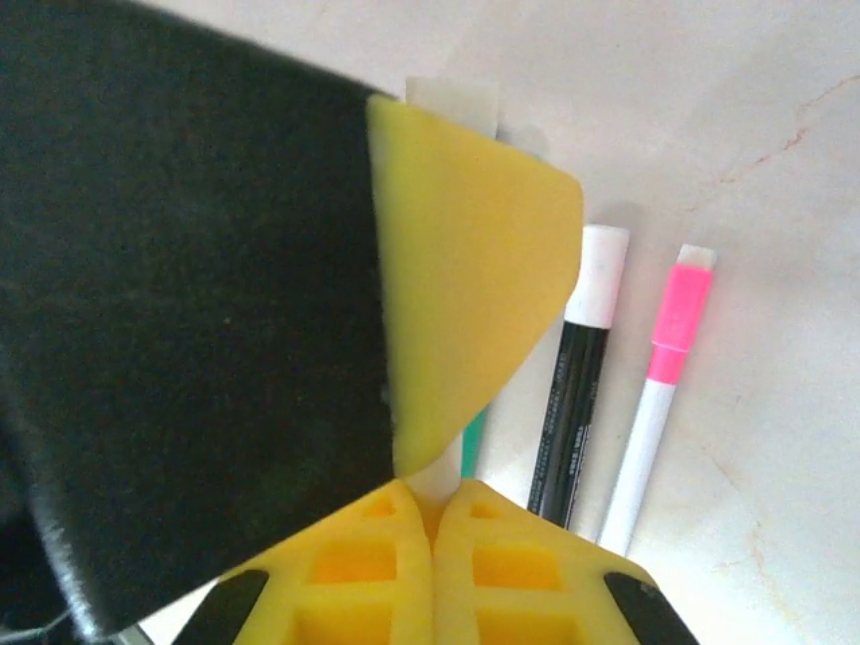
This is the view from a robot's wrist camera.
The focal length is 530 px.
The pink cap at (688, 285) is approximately 1 cm in width.
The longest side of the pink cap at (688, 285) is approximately 4 cm.
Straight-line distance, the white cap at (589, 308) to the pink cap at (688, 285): 3 cm.
